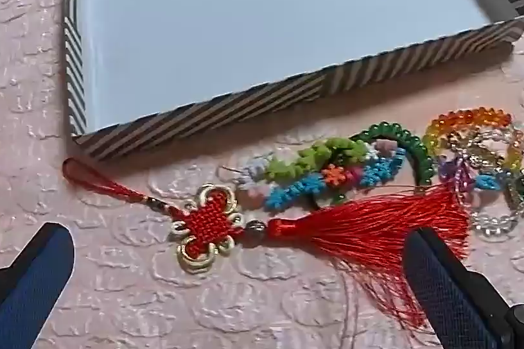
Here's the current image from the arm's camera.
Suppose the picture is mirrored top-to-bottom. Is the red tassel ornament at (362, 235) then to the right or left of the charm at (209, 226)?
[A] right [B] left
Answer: A
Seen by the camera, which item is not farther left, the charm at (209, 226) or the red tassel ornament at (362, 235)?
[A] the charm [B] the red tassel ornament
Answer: B
